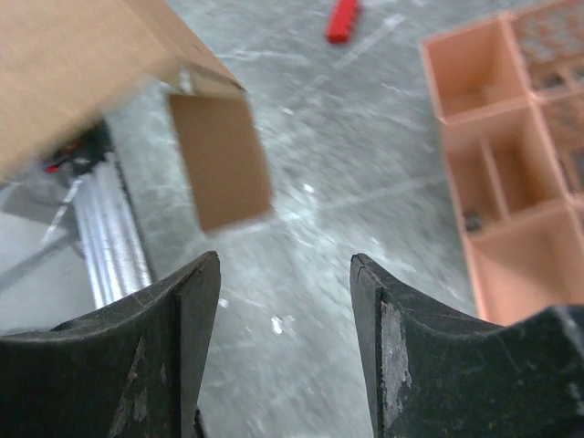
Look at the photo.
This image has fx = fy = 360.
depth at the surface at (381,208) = 14.3 inches
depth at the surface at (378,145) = 15.2 inches
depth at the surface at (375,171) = 14.9 inches
